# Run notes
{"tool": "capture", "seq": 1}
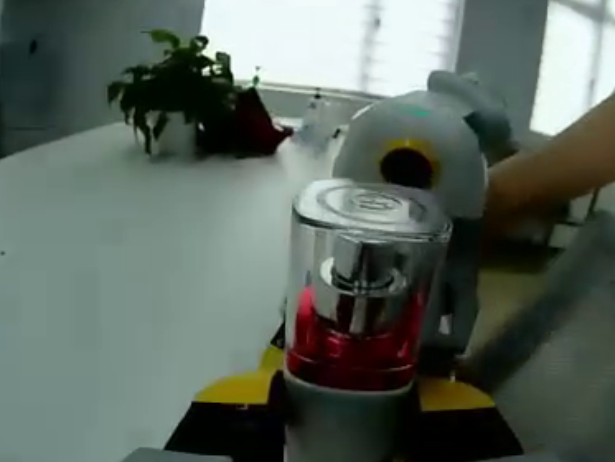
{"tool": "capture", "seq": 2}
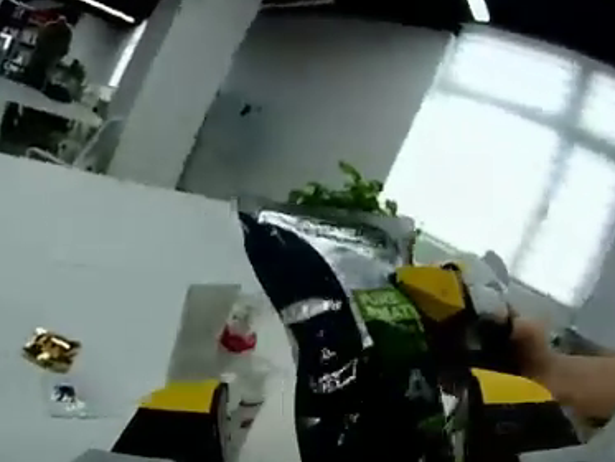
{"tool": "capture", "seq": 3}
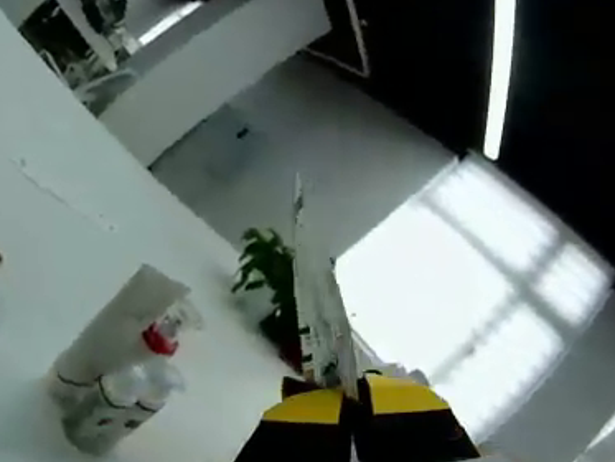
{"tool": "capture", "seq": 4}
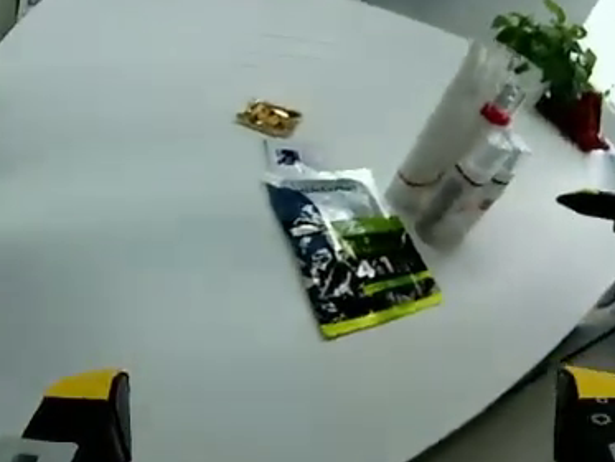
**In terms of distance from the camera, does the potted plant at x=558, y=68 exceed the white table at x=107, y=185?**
Yep.

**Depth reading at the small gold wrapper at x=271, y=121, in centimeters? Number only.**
37.7

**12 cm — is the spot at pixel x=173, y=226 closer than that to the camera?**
Nope.

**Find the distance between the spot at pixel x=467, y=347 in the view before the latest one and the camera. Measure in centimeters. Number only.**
218.5

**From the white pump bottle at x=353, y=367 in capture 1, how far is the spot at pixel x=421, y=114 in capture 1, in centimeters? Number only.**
10.6

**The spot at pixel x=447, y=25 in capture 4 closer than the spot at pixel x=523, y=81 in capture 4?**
Nope.

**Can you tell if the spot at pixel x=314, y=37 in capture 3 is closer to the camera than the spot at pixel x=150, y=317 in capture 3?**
Nope.

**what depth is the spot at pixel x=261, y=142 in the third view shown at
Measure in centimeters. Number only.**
341.7

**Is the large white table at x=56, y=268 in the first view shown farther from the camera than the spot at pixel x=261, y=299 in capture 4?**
Yep.

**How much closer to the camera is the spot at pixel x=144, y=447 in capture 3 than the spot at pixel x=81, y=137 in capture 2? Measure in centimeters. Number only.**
220.2

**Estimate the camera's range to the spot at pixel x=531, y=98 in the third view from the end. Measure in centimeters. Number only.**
207.1

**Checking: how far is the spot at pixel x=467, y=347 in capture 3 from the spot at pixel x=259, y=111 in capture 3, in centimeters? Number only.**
305.6

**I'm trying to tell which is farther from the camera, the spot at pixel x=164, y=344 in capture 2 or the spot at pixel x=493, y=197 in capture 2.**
spot at pixel x=493, y=197 in capture 2

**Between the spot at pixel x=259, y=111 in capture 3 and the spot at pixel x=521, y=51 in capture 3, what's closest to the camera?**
spot at pixel x=521, y=51 in capture 3

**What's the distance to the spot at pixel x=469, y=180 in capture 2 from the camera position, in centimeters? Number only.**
232.9

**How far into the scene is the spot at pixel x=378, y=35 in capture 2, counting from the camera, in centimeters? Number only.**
279.3

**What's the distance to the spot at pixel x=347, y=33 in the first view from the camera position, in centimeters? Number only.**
208.0

